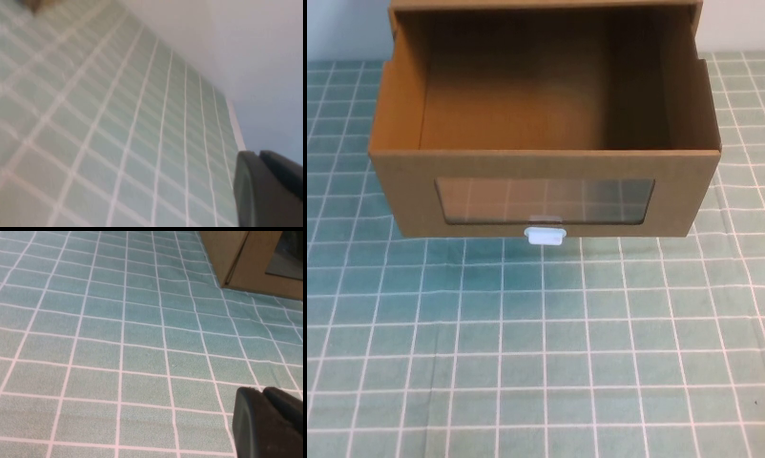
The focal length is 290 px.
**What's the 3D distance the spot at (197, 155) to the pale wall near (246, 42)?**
381 millimetres.

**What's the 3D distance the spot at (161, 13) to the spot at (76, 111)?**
444 millimetres.

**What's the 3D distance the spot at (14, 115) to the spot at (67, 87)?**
91 millimetres.

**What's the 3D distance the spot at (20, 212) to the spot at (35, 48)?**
217 millimetres.

